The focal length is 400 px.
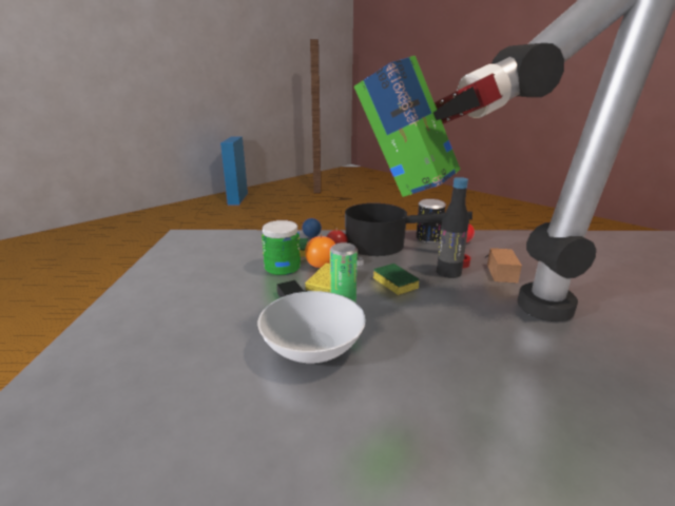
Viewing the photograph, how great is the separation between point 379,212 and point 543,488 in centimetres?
82.0

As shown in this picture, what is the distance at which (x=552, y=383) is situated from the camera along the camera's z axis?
631 millimetres

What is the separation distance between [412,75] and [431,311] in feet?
1.489

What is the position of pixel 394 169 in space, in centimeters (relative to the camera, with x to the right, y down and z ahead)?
(9.0, -13.1, 62.5)

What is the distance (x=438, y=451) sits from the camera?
0.517 meters

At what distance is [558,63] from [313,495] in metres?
0.725

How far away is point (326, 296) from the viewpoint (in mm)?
771

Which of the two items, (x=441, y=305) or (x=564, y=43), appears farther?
(x=441, y=305)

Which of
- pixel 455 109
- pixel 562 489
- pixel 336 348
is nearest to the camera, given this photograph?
pixel 562 489

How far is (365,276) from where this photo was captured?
0.956 m

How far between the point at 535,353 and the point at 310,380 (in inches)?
15.46

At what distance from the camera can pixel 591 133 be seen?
2.223 ft

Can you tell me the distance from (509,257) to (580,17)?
49.8cm

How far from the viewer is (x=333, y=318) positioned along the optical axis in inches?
29.84

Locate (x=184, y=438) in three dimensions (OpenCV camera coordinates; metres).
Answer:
(-0.206, 0.248, 0.536)

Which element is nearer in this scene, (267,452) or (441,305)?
(267,452)

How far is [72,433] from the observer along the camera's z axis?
543 millimetres

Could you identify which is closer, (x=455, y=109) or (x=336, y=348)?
(x=455, y=109)

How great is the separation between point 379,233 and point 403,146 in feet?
1.468

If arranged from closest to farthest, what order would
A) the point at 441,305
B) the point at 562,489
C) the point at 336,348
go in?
1. the point at 562,489
2. the point at 336,348
3. the point at 441,305

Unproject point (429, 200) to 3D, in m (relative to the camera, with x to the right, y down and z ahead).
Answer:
(0.263, -0.149, 1.141)

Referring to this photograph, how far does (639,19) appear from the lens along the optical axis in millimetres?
604

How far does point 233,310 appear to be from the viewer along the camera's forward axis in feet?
2.694
